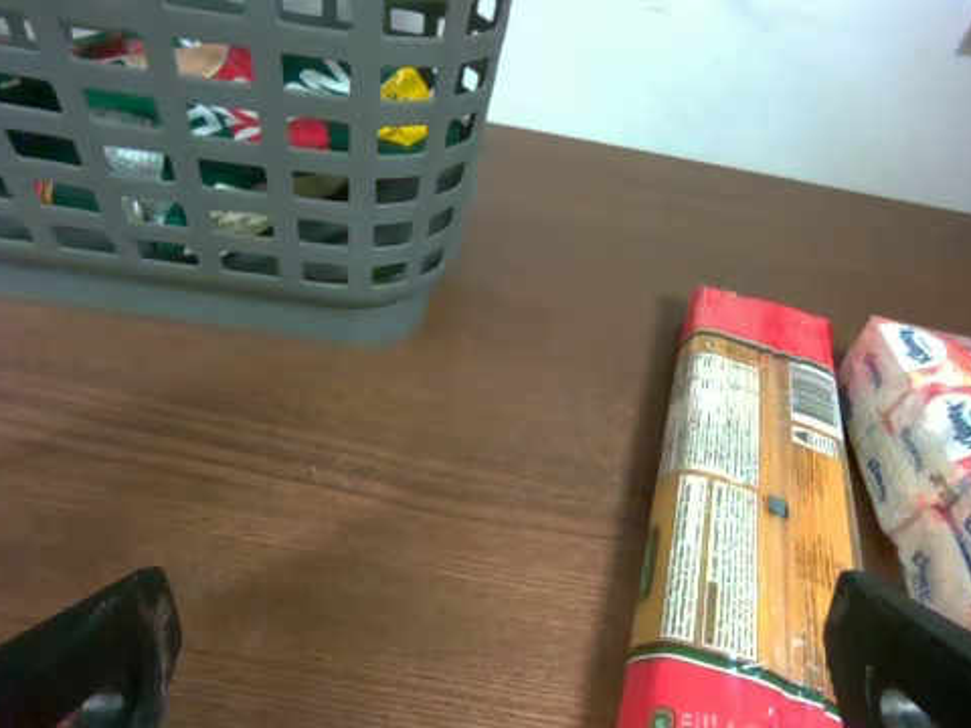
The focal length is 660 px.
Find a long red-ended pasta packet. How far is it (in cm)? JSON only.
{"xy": [749, 549], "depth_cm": 24.8}
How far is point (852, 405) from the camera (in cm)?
34.3
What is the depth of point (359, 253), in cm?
28.8
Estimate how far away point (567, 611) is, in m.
0.25
